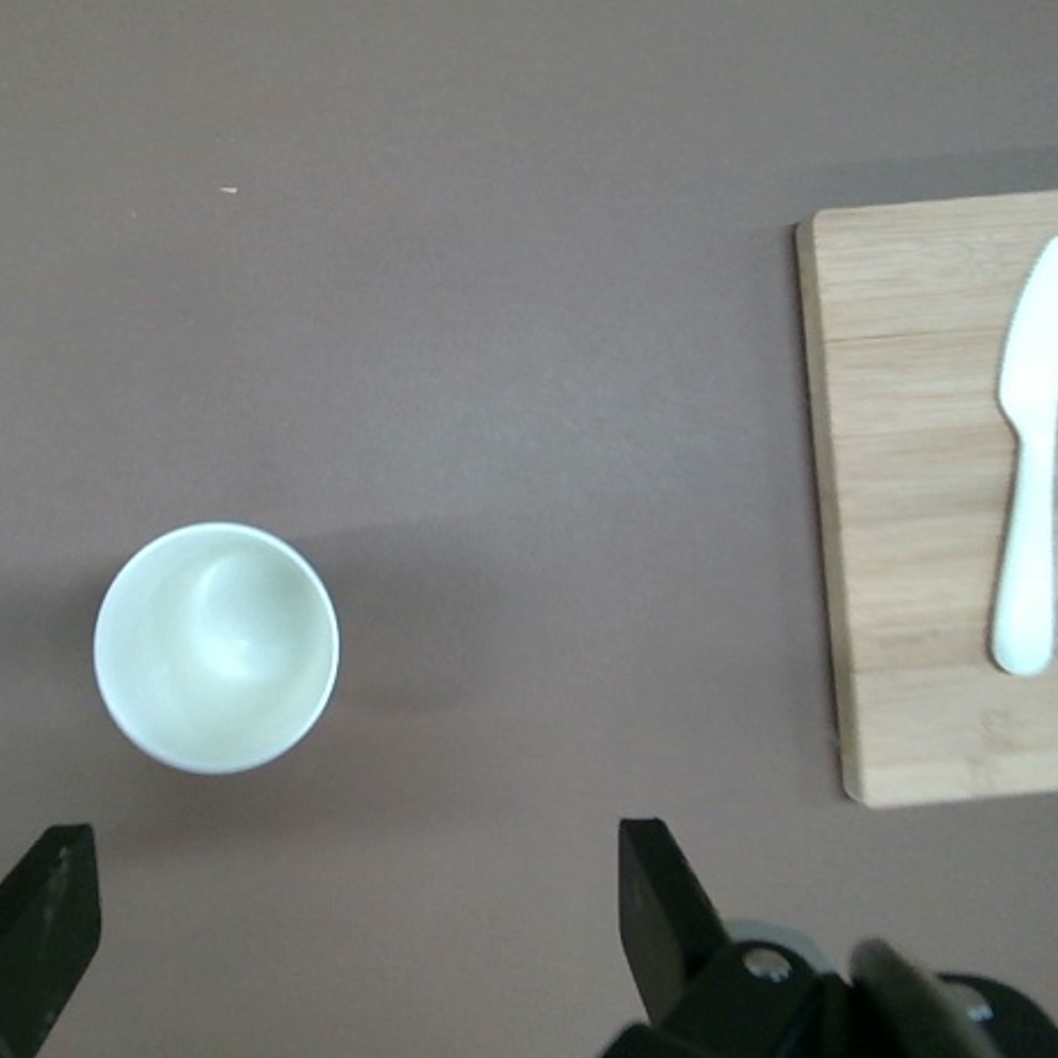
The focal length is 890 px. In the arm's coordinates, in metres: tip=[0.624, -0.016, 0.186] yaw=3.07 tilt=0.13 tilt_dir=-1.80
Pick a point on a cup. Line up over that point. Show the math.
Cup: pixel (218, 624)
Going straight down, the gripper lands at: (374, 666)
Error right in the image ~ -0.053 m
Error up in the image ~ 0.023 m
Image right, in the arm's axes = (cos(yaw), sin(yaw)) = (cos(3.07), sin(3.07)) = (-0.997, 0.072)
Image up, in the arm's axes = (-sin(yaw), cos(yaw)) = (-0.072, -0.997)
Move = error right * image right + error up * image up = -0.053 * (-0.997, 0.072) + 0.023 * (-0.072, -0.997) = (0.051, -0.027) m
Goal = tip + move = (0.624, -0.016) + (0.051, -0.027) = (0.675, -0.043) m
Length of the move = sqrt(0.051**2 + (-0.027)**2) = 0.058 m
Lined up to begin with (within 0.02 m)? 0.058 >= 0.02, so no
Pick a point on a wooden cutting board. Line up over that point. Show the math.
Wooden cutting board: pixel (910, 285)
Going straight down, the gripper lands at: (374, 666)
Error right in the image ~ 0.215 m
Error up in the image ~ 0.148 m
Image right, in the arm's axes = (cos(yaw), sin(yaw)) = (cos(3.07), sin(3.07)) = (-0.997, 0.072)
Image up, in the arm's axes = (-sin(yaw), cos(yaw)) = (-0.072, -0.997)
Move = error right * image right + error up * image up = 0.215 * (-0.997, 0.072) + 0.148 * (-0.072, -0.997) = (-0.225, -0.132) m
Goal = tip + move = (0.624, -0.016) + (-0.225, -0.132) = (0.399, -0.148) m
Length of the move = sqrt((-0.225)**2 + (-0.132)**2) = 0.261 m
Lined up to begin with (within 0.02 m)? 0.261 >= 0.02, so no
